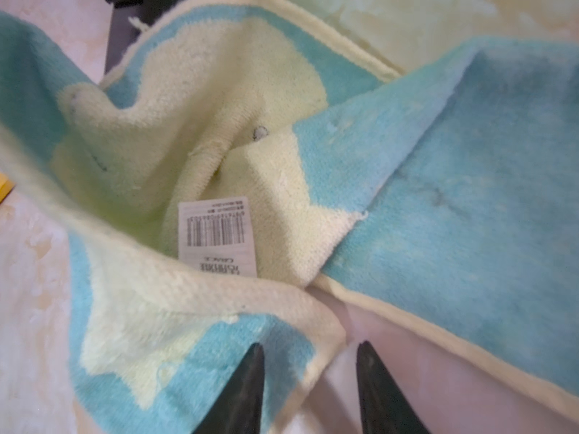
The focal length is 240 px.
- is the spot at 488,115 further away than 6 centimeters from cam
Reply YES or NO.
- YES
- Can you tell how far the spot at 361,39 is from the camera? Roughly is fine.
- 12 centimeters
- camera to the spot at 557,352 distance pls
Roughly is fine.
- 7 centimeters
